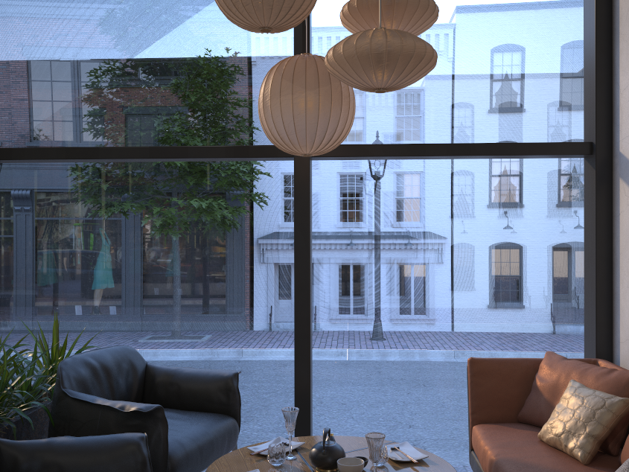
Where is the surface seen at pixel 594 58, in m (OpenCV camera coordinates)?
(1.69, -1.07, 3.99)

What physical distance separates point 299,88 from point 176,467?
188 centimetres

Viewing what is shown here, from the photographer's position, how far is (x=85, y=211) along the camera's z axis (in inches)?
171

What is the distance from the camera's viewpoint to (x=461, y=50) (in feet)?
13.8

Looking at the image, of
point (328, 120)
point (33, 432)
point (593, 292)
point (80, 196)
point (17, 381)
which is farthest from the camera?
point (80, 196)

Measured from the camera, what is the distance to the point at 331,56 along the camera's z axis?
105 inches

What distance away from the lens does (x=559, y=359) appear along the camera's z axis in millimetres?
3684

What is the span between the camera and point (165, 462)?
3.11 m

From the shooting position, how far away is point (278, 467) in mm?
2908

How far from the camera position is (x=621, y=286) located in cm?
383

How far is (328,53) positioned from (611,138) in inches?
84.6

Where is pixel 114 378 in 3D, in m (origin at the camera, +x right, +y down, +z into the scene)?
(-1.14, 0.81, 3.74)

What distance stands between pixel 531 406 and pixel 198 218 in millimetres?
2320

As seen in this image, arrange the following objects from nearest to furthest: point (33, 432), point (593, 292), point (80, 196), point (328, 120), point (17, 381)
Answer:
point (328, 120) < point (33, 432) < point (17, 381) < point (593, 292) < point (80, 196)

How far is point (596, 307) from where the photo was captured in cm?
396

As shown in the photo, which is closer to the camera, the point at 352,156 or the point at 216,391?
the point at 216,391

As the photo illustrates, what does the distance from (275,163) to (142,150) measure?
0.84 metres

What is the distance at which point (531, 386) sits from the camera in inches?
150

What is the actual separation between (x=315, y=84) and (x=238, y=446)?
2.47 meters

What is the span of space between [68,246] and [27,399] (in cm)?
116

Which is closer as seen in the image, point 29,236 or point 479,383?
point 479,383

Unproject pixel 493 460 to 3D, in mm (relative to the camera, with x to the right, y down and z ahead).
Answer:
(868, 1090, 3191)
